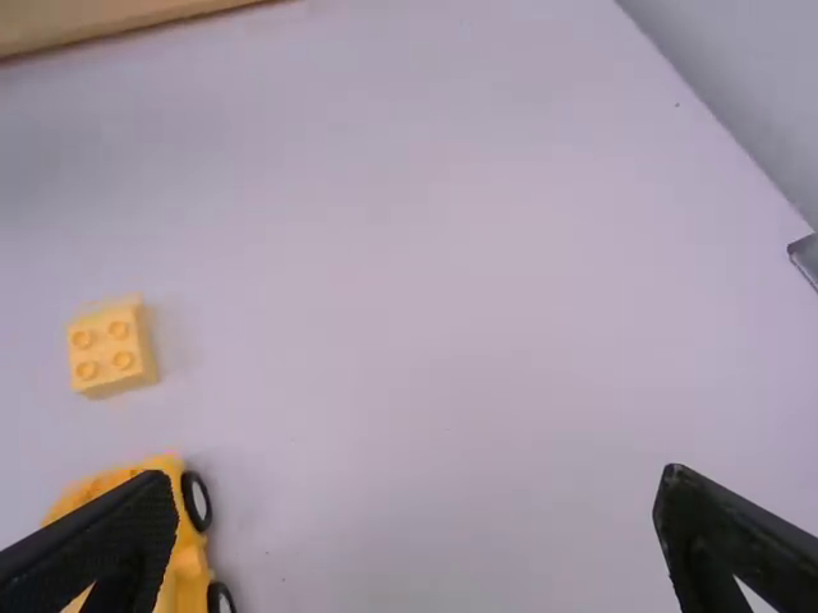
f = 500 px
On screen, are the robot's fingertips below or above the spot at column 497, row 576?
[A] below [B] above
B

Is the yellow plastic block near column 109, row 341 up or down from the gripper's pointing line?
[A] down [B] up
A

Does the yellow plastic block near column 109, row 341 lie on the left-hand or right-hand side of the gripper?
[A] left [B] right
A

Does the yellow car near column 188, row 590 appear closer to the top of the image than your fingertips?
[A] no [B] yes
A

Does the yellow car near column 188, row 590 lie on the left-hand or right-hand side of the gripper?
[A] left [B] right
A

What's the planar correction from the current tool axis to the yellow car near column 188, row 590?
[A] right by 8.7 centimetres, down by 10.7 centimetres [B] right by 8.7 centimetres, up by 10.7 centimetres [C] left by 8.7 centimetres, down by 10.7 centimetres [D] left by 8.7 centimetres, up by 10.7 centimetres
C

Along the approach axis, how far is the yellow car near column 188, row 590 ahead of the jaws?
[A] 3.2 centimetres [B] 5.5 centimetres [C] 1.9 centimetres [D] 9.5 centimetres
B

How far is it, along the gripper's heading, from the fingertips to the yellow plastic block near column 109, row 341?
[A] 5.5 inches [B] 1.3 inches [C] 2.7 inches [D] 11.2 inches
A

